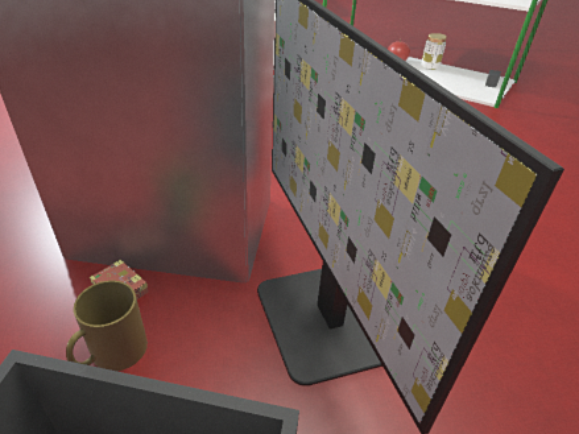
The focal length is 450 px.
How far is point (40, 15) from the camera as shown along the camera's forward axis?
57.2cm

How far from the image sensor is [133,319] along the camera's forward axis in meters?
0.645

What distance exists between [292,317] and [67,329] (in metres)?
0.377

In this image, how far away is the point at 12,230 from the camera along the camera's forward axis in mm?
917

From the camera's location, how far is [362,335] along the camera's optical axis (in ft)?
2.434

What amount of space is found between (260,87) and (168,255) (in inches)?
13.27

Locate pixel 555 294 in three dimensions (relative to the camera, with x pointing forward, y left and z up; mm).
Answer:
(850, -478, -141)

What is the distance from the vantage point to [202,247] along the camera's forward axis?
790 mm

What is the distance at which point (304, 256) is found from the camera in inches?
35.31

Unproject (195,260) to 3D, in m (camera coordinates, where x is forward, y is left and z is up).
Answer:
(0.812, 0.170, -0.080)

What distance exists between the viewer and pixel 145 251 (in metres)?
0.815

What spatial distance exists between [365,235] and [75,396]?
0.364 m

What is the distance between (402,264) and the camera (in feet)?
1.534

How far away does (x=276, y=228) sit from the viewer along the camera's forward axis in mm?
960

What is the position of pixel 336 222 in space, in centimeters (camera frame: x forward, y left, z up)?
(61.4, -6.3, -0.8)

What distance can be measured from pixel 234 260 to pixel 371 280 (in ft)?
1.056
